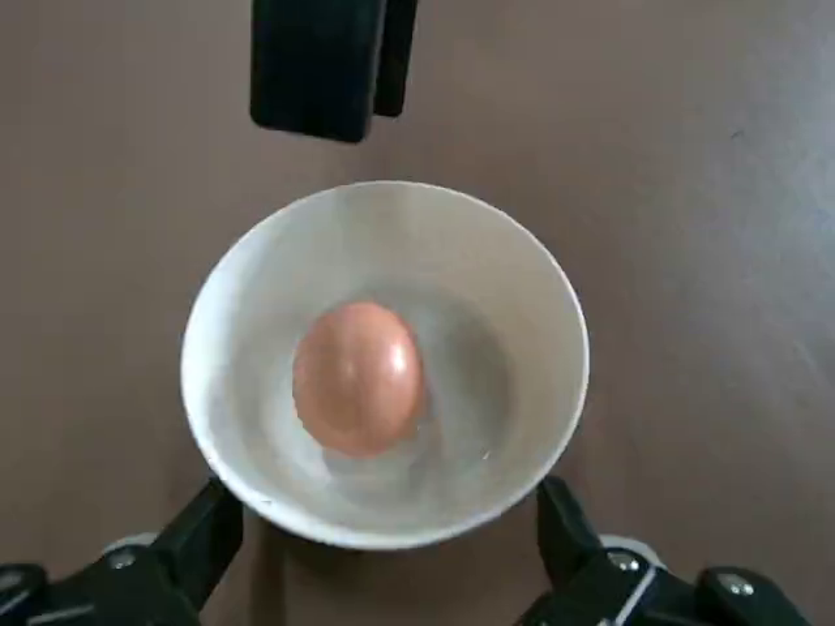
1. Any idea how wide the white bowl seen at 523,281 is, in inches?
about 4.5 inches
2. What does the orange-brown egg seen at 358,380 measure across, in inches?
about 1.6 inches
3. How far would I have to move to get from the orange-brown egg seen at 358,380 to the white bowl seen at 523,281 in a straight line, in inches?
about 2.5 inches
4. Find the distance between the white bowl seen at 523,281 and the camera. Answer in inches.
about 6.7 inches
